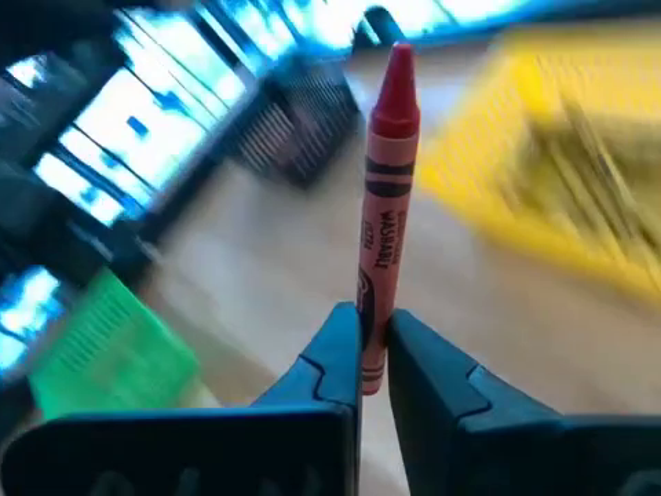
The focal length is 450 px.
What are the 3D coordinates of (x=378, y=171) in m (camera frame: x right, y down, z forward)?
(0.008, -0.012, 0.071)

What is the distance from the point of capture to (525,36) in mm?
350

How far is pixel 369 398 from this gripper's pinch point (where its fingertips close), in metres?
0.16

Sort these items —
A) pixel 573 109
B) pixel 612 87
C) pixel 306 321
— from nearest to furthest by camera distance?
pixel 612 87 < pixel 573 109 < pixel 306 321

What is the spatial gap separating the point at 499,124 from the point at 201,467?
27.5 cm

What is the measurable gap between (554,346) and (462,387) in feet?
0.57

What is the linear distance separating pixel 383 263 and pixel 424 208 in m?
0.24

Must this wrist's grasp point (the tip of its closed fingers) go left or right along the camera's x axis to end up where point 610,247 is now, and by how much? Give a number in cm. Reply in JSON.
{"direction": "right", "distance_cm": 12.2}

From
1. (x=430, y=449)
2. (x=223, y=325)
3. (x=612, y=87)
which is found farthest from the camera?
(x=223, y=325)

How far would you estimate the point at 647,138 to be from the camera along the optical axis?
229 millimetres

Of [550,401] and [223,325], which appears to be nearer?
[550,401]

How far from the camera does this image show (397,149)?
0.220ft

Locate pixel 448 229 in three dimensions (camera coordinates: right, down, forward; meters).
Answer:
(0.078, -0.012, 0.294)

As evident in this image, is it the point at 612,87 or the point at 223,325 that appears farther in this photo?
the point at 223,325

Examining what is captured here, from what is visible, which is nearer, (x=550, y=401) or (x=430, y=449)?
(x=430, y=449)

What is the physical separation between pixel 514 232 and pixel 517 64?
11.2cm

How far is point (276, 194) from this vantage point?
0.46 metres

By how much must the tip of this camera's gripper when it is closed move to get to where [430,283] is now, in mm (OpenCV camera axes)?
(49, 3, 170)

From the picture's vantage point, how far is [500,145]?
0.27 meters

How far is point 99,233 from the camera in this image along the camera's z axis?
1.675 feet

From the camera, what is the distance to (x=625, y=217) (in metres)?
0.21

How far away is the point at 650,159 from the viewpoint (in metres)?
0.22

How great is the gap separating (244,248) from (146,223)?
0.19m

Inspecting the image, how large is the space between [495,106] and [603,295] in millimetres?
125

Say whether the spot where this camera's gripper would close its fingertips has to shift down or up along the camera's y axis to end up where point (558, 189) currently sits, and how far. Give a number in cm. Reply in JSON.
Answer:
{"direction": "up", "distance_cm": 5.2}

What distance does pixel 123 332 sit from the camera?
443 millimetres

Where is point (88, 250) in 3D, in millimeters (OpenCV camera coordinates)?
(-264, 2, 492)
